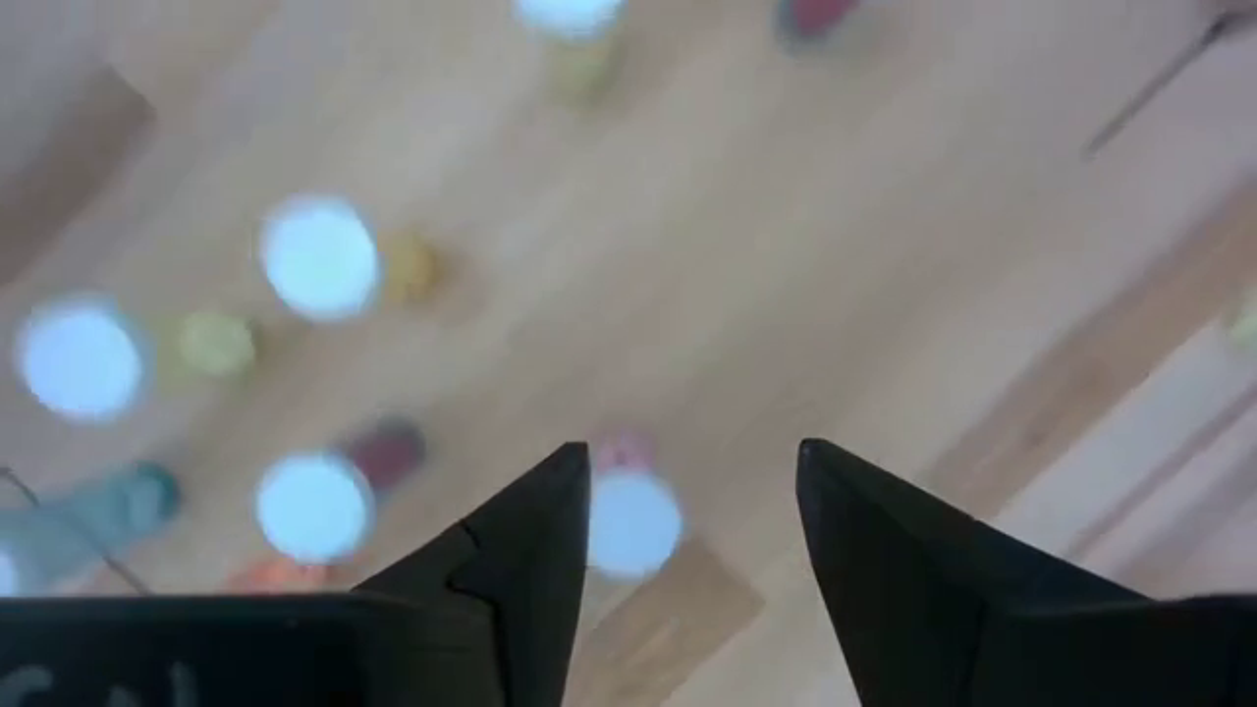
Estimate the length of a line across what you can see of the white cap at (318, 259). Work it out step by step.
Real size ≈ 2.6 cm
Edges: (272, 282), (371, 233)
Size in the image = √((371 - 272)² + (282 - 233)²) = 110 px
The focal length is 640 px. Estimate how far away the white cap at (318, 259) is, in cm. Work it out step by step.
Depth = focal length · real size / size in the image = 640 · 2.6 / 110 = 15.1 cm
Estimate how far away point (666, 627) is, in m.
0.276
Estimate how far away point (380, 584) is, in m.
0.061
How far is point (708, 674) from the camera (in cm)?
28.0
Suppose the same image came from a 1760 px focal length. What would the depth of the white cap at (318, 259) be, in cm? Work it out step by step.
Depth = focal length · real size / size in the image = 1760 · 2.6 / 110 = 41.6 cm
